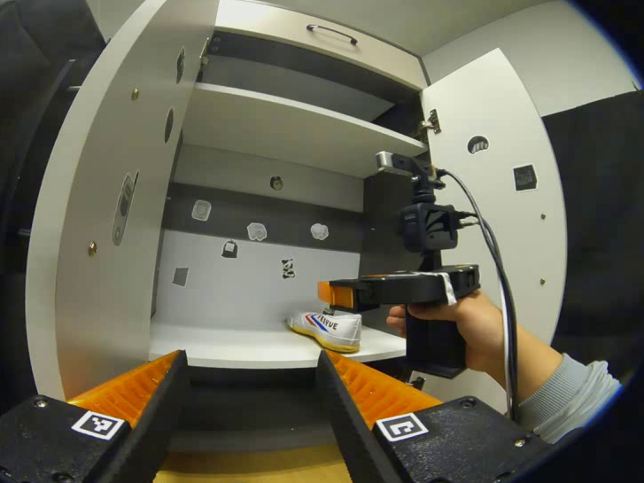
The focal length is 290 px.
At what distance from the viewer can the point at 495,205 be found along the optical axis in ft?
1.333

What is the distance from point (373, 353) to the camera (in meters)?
0.464

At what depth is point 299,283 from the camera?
2.374 ft

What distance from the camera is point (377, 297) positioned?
0.278 metres

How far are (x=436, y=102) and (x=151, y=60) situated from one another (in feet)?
1.993

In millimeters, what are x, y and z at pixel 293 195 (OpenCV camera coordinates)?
(-72, -136, 728)

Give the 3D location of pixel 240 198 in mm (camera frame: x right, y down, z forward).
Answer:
(-197, -118, 661)

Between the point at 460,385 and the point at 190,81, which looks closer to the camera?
the point at 190,81

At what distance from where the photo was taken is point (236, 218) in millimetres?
654

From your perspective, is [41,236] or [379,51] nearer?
[41,236]

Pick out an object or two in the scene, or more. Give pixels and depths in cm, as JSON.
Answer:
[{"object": "open cabinet door", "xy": [114, 198], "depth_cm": 12.2}]

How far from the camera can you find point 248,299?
0.659 meters

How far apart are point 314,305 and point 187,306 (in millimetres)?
326

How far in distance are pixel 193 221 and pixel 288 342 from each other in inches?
14.82

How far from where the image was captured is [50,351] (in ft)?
0.201

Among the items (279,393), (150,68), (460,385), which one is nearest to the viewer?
(150,68)

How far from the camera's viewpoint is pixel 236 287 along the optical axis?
0.647 m

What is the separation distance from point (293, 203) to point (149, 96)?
1.931 ft
